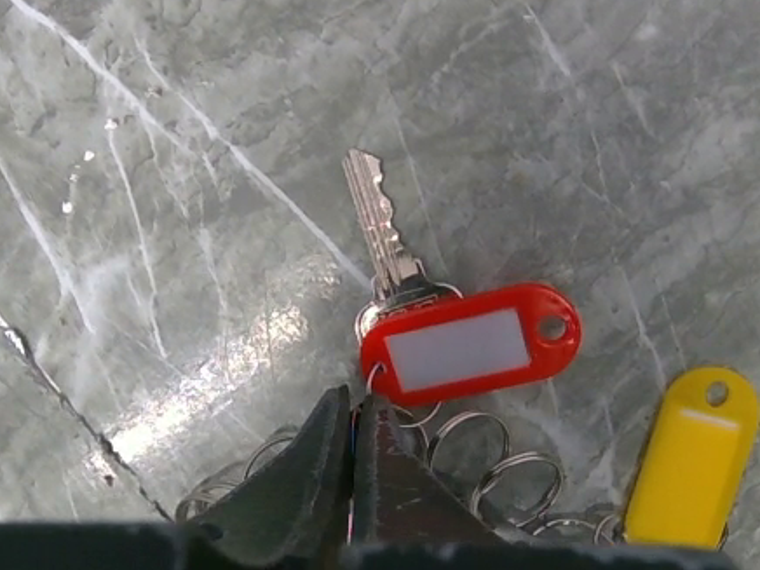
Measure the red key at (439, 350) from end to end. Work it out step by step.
Physical size ≈ 4.8 cm
Edge pixels: (361, 367), (580, 321)
Apparent size = √((580 − 361)² + (367 − 321)²) = 224 px
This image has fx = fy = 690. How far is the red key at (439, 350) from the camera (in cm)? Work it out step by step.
Depth = focal length × physical size / apparent size = 690 × 4.8 / 224 = 14.8 cm
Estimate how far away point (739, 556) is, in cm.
16.2
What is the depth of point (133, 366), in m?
0.162
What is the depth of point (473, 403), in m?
0.159
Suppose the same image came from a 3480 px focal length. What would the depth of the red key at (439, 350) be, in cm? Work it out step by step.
Depth = focal length × physical size / apparent size = 3480 × 4.8 / 224 = 74.6 cm
